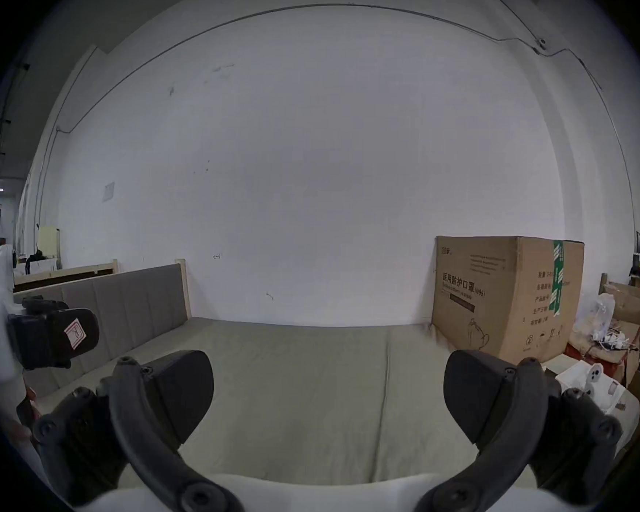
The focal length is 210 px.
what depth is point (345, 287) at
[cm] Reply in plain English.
In this image, the depth of point (345, 287) is roughly 109.6cm.
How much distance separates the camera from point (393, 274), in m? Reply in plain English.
The distance from the camera to point (393, 274) is 1.066m.
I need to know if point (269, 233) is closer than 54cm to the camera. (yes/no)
No.
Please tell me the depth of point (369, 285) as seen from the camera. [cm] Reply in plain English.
From the lens, point (369, 285) is about 108.3cm away.
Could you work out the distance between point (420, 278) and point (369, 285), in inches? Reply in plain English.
The segment joining point (420, 278) and point (369, 285) has a length of 11.6in.
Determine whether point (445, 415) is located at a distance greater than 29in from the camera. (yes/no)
No.
